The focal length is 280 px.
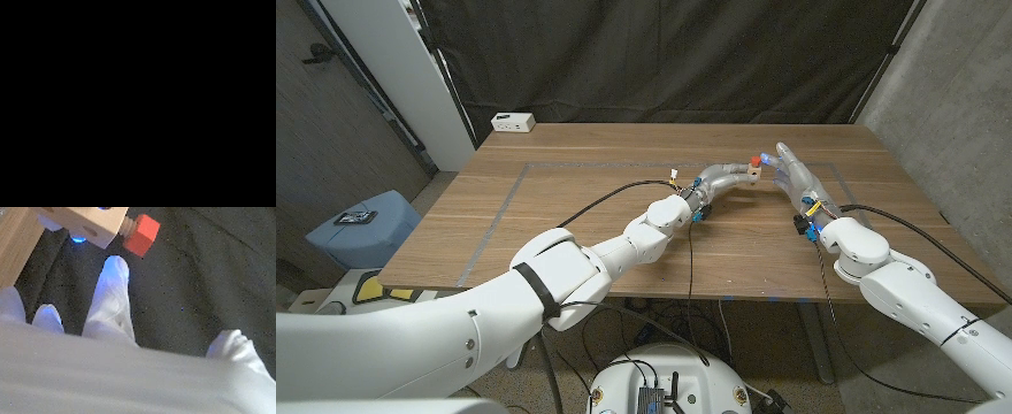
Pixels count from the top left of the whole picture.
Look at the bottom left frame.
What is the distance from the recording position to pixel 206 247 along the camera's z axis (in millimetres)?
699

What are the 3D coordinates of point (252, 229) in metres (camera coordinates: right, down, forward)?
(0.260, -0.180, 0.724)

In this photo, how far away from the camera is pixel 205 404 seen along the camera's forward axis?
0.070 metres

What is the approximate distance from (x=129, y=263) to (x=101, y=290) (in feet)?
1.732

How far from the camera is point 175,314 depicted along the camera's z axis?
68.4cm

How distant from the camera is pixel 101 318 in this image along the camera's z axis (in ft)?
0.403

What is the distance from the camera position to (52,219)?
17.7 centimetres

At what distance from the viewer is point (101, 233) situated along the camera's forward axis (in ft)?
0.565

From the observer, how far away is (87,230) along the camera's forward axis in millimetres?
175

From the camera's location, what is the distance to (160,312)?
67.6 centimetres

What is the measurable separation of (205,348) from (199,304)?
9.1 centimetres

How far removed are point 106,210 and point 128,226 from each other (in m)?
0.019

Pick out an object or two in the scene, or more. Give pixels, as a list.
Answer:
- screw [141,237]

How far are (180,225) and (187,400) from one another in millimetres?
653

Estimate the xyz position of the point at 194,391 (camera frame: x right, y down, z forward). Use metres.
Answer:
(0.012, 0.017, 0.072)
